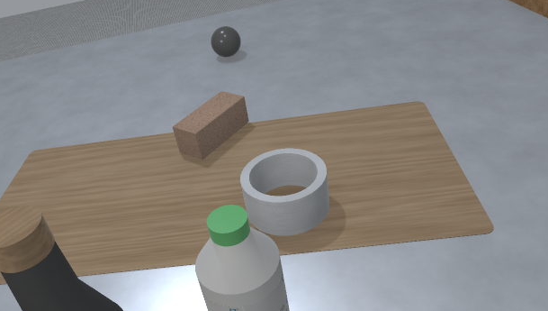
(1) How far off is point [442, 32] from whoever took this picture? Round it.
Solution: 91 cm
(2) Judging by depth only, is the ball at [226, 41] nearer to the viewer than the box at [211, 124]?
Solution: No
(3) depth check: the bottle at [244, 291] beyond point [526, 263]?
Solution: No
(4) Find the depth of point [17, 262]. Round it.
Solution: 23 cm
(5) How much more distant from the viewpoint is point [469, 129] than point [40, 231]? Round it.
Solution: 41 cm
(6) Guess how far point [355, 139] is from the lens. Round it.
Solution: 66 cm
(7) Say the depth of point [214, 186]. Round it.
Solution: 62 cm
